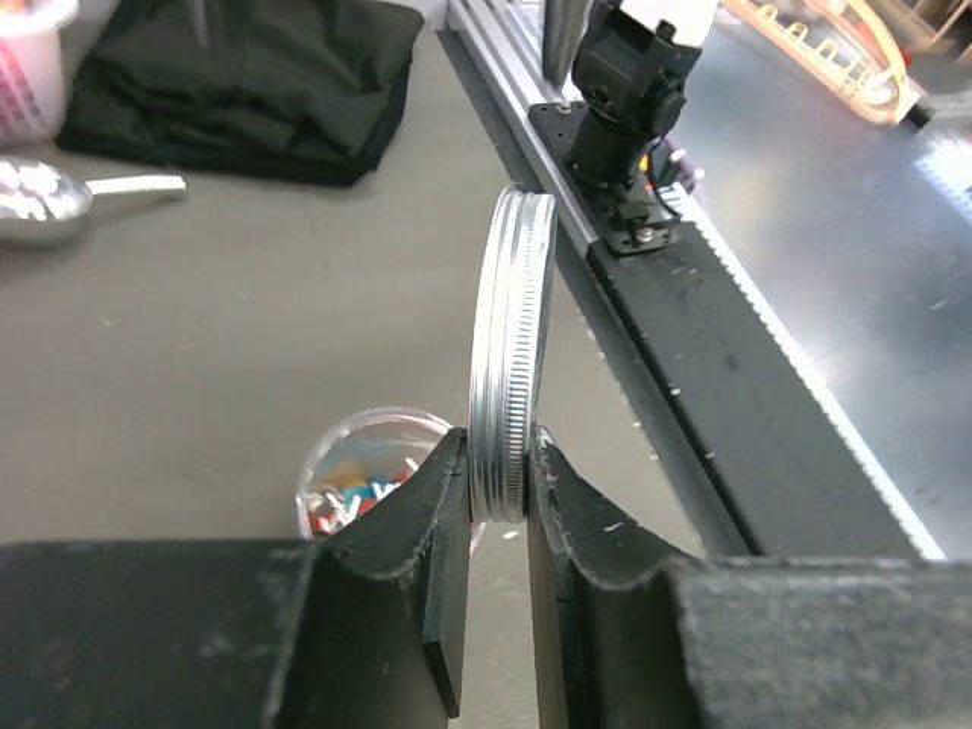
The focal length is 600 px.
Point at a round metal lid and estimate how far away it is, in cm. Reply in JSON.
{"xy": [518, 261], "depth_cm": 12.2}
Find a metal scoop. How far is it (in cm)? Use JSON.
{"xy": [46, 205], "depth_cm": 37.9}
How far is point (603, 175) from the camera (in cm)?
52.1
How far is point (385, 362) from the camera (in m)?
0.408
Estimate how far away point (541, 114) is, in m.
0.579
